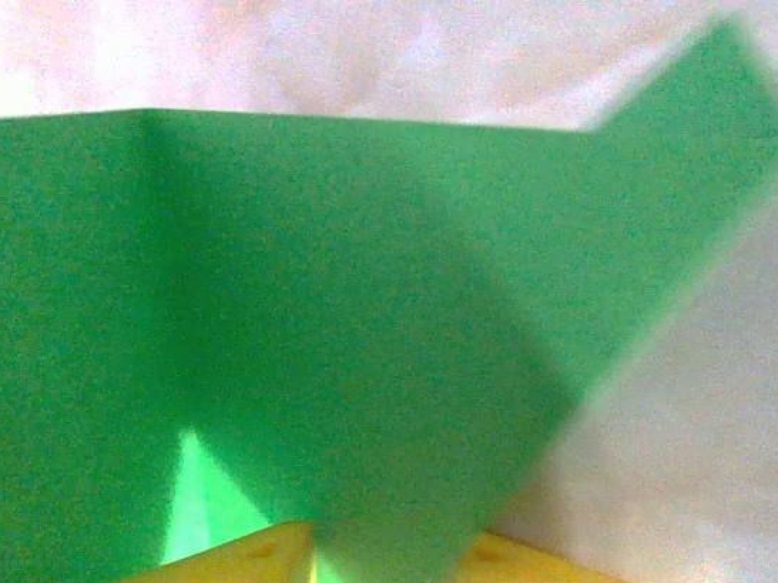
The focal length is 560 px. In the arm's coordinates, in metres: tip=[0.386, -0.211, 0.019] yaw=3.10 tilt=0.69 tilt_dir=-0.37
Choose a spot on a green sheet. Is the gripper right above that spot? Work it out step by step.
Green sheet: at (374, 307)
Where the gripper would land: (377, 551)
Error right in the picture ≈ 0.002 m
Error up in the picture ≈ 0.042 m
Picture right, in the arm's axes = (cos(yaw), sin(yaw)) = (cos(3.10), sin(3.10)) = (-0.999, 0.042)
Picture up, in the arm's axes = (-sin(yaw), cos(yaw)) = (-0.042, -0.999)
Move = error right · picture right + error up · picture up = 0.002 · (-0.999, 0.042) + 0.042 · (-0.042, -0.999) = (-0.004, -0.042) m
Target = tip + move = (0.386, -0.211) + (-0.004, -0.042) = (0.382, -0.253) m
Distance to move = √((-0.004)² + (-0.042)²) = 0.042 m
Lined up (within 0.02 m)? 0.042 ≥ 0.02, so no
